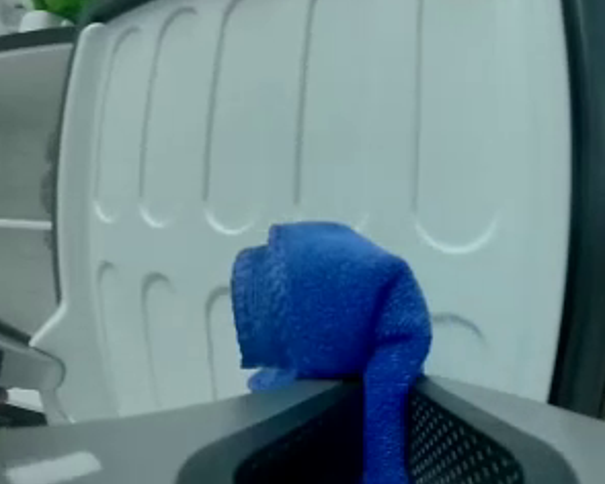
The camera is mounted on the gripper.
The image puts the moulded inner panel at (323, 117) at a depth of fifteen centimetres.
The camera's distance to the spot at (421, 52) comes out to thirteen centimetres.
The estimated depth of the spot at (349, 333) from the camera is ten centimetres.
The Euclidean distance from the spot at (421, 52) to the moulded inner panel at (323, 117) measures six centimetres.
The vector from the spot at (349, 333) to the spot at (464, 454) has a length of five centimetres.
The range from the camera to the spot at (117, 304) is twenty-four centimetres.
